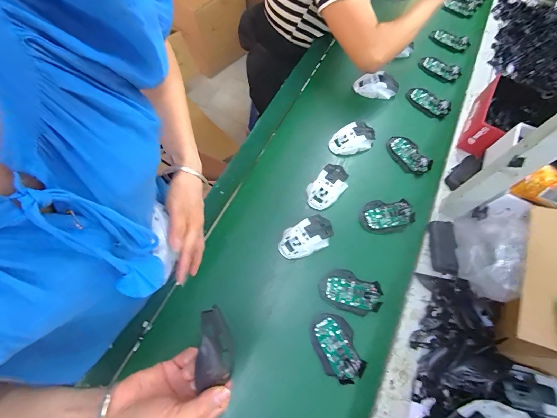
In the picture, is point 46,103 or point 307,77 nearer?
point 46,103

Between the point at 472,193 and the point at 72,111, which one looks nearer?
the point at 72,111

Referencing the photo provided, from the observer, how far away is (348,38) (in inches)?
24.96

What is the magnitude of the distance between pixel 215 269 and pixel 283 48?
747 mm

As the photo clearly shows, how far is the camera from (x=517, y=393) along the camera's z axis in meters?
0.423

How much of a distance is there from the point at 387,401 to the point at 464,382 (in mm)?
130

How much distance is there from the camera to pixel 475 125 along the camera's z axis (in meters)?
0.639

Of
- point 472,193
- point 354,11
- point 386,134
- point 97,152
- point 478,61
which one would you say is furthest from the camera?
point 478,61

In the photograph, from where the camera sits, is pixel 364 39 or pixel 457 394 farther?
pixel 364 39

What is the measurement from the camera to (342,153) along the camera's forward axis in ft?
2.147

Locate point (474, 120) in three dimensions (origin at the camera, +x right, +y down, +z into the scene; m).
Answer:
(0.464, -0.210, 0.651)

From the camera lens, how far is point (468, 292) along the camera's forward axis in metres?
0.511

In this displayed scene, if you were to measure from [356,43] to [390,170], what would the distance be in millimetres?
299

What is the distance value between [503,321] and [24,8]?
2.247 feet

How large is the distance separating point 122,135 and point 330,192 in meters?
0.442

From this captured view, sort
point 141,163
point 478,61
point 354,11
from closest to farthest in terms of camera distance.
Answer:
1. point 141,163
2. point 354,11
3. point 478,61

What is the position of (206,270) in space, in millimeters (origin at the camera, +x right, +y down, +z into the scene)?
(-158, 135, 605)

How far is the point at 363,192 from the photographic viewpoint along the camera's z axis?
26.69 inches

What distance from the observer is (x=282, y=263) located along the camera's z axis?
25.62 inches

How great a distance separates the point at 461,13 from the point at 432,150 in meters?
0.578

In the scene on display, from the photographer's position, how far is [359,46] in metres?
0.624

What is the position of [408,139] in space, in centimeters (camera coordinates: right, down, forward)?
(32.1, -17.3, 68.1)

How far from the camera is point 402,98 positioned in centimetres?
74.2
